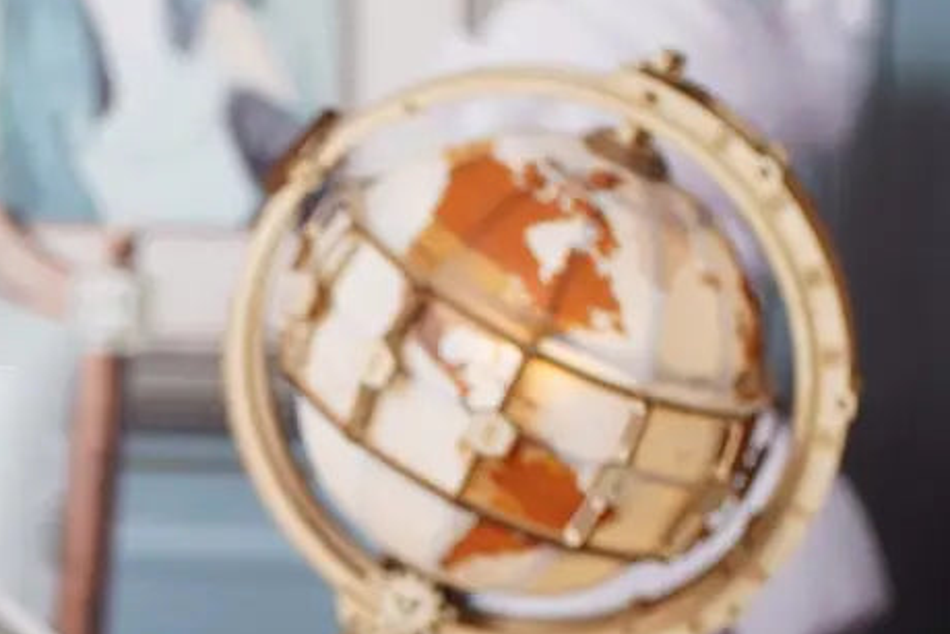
From the viewpoint of this photo, the wooden meridian ring @ (796, 290) is 1.112 m away.
Seen from the camera, pixel (680, 513) lies at a depth of 1.108 m.
Going straight from pixel (401, 193) to the wooden meridian ring @ (796, 290) covers 0.120 m.
Measured point to point, pixel (672, 211) and pixel (680, 513) are 0.087 m apart.
The camera sees pixel (401, 193) at a depth of 1.102 m.
Looking through the camera, pixel (672, 211) is about 1.096 m away.
From where the picture was taken, pixel (296, 71) is about 1.399 m away.
